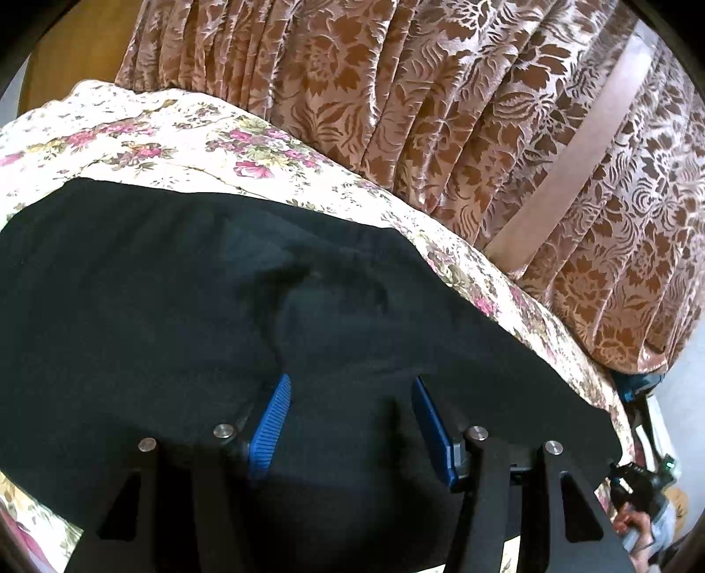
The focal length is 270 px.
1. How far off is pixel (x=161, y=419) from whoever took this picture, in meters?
The depth is 0.085 m.
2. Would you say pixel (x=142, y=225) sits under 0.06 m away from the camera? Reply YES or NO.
NO
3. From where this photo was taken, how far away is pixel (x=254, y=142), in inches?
Maybe 14.2 in.
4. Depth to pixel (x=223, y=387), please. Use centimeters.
It's 10.8 cm away.
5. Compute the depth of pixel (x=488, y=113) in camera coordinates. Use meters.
About 0.375 m.
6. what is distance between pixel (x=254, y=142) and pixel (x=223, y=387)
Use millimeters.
I'd say 407 mm.
